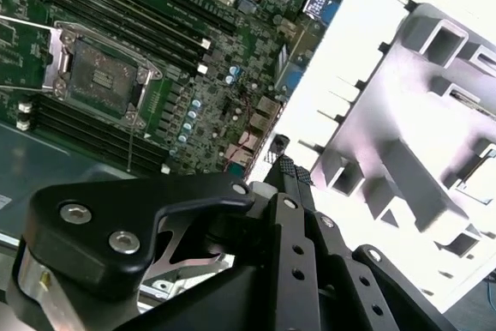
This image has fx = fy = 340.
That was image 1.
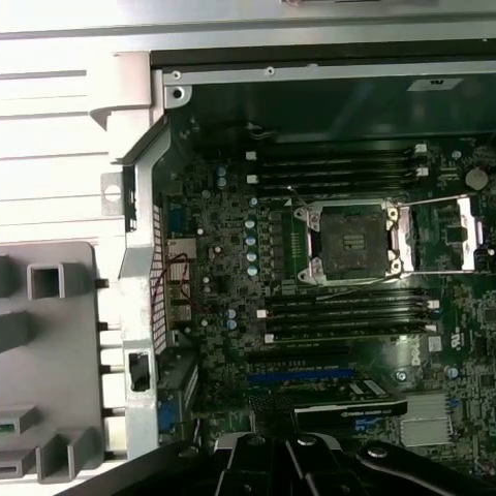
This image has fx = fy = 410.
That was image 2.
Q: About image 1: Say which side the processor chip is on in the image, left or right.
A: left
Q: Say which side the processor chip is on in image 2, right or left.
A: right
